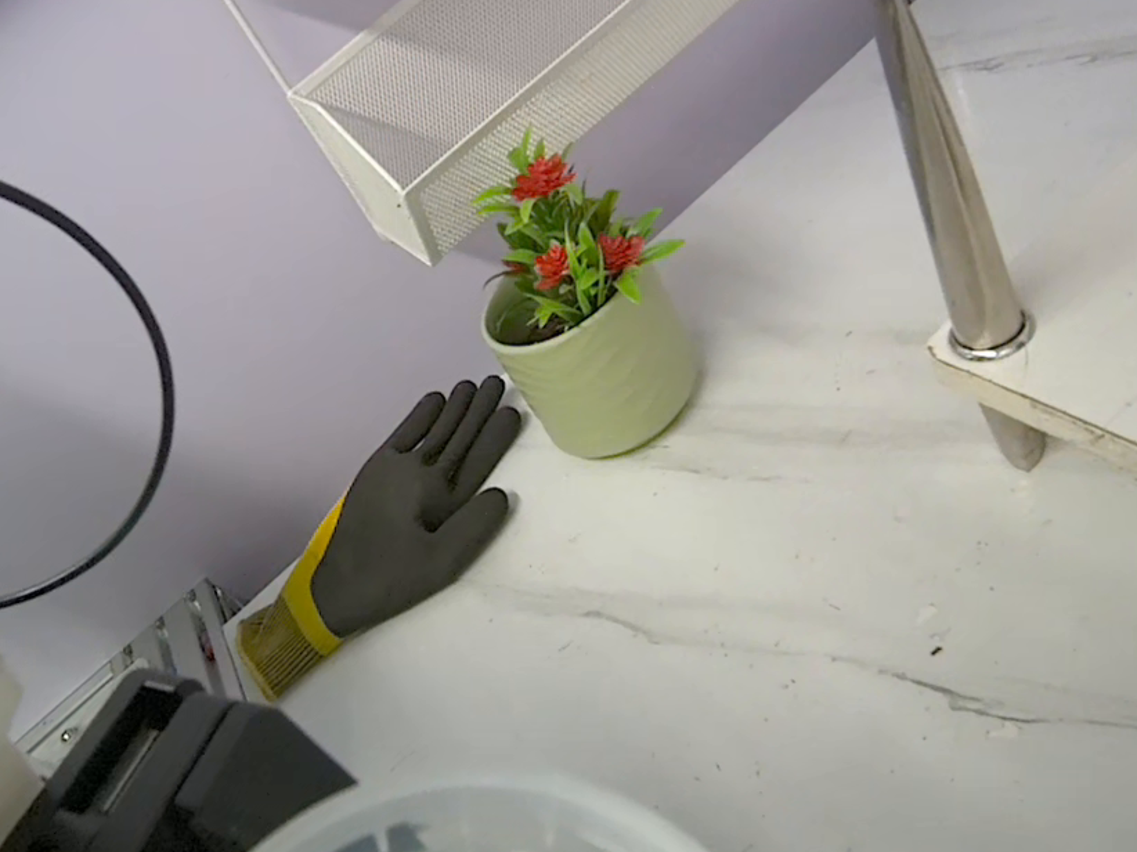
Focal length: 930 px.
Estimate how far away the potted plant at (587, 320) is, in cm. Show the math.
Real span ≈ 16.0 cm
Edge pixels: (565, 159), (607, 456)
Span in pixels = √((607 − 565)² + (456 − 159)²) = 300 px
Distance = focal length × real span / span in pixels = 930 × 16.0 / 300 = 49.6 cm
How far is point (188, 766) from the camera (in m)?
0.147
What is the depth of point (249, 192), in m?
0.610
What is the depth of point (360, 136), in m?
0.600
